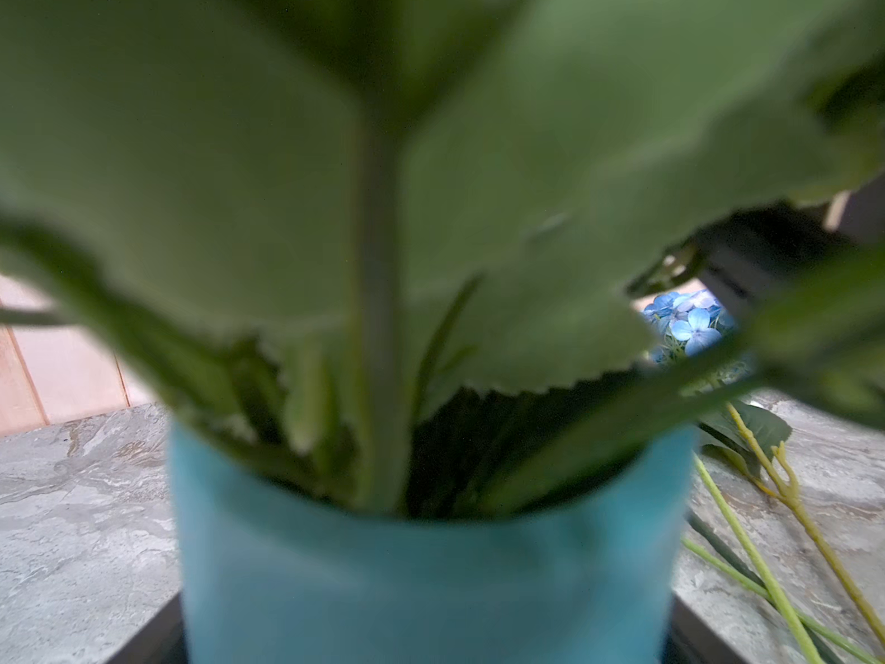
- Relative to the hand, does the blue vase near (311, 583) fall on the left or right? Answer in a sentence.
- Measured against the claw, the blue vase near (311, 583) lies left.
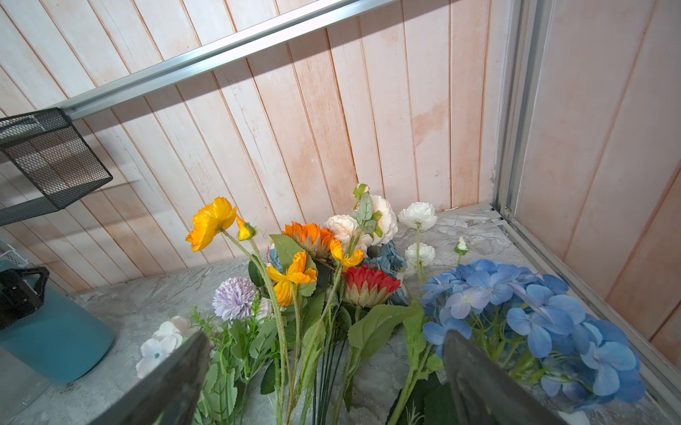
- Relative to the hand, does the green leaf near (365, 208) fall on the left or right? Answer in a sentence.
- Measured against the claw, the green leaf near (365, 208) lies right.
